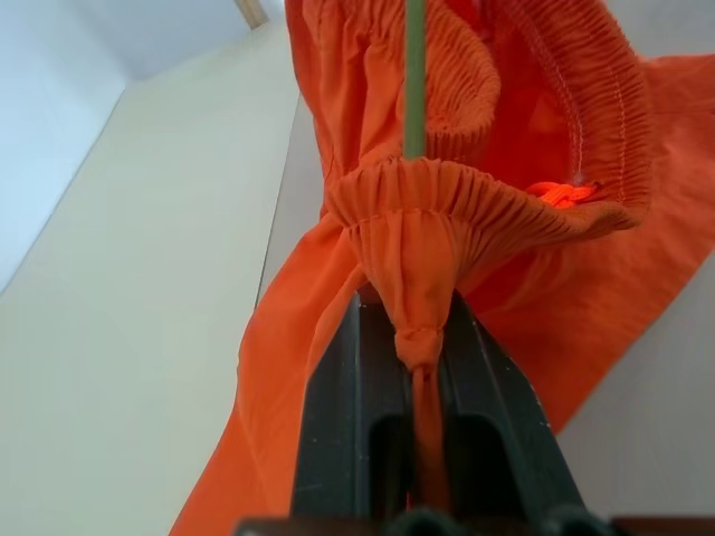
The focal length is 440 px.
Operator: Distance from camera to pixel (473, 213): does it exceed 3 cm? True or false?
Robot: true
Operator: Please tell me the depth of pixel (508, 385) as seen from the camera. I need it in centimetres. Leave out the unit.
Robot: 6.1
Operator: I'd like to know which is nearer the camera: the gathered waistband at (430, 189) or pixel (618, 370).
Robot: gathered waistband at (430, 189)
Operator: For pixel (249, 241) and pixel (445, 423), which is farther from the camera?
Robot: pixel (249, 241)
Operator: please estimate depth for pixel (479, 77)
I need it in centimetres. Leave out the unit.
Robot: 10.7
Operator: Compute the depth of pixel (400, 360) in camera coordinates. I need it in centimetres. Leave out the unit.
Robot: 6.4
Operator: I'd like to know the distance between the gathered waistband at (430, 189) and pixel (508, 385). I need it in centimetres. Leave out the unit.
Robot: 3.1
Operator: Kindly provide the distance between pixel (479, 77) and pixel (618, 370). I need it in centimetres. Leave out the unit.
Robot: 16.9
